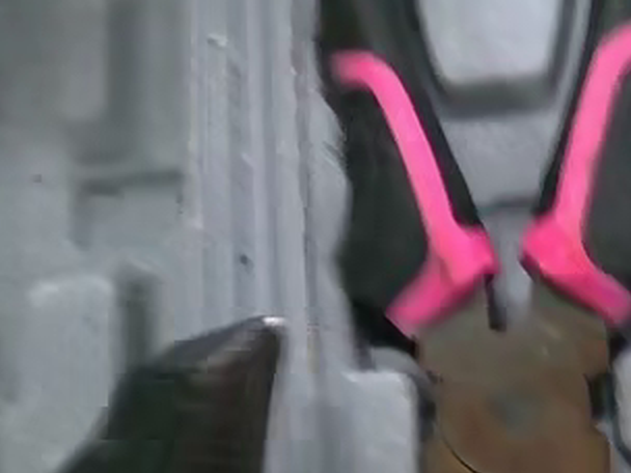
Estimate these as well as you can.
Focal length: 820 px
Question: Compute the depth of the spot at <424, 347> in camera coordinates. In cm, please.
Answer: 11.2 cm

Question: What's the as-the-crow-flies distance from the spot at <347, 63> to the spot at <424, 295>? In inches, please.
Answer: 1.4 in

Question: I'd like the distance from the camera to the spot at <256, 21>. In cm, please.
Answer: 13.1 cm

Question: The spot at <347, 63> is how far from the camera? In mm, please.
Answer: 122 mm

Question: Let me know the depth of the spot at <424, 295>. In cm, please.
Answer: 11.2 cm

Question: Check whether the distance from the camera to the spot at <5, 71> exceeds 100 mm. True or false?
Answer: true

